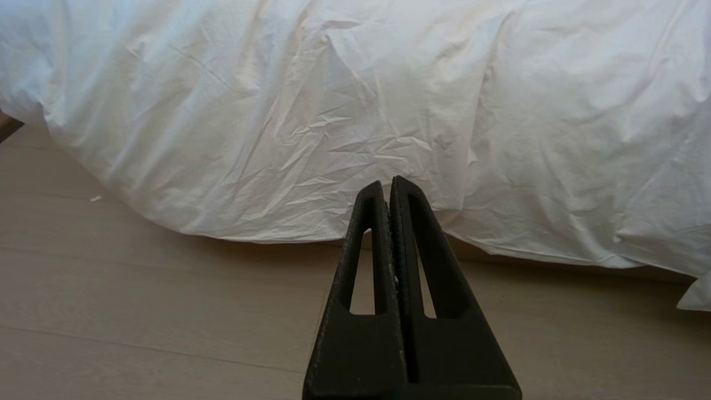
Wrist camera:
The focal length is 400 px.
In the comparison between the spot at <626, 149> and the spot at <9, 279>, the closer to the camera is the spot at <626, 149>.
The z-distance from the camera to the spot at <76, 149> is 73 centimeters.
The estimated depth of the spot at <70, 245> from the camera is 105 centimeters.
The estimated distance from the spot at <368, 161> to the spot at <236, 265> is 54 centimeters.
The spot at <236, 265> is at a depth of 100 centimeters.
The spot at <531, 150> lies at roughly 59 centimeters from the camera.
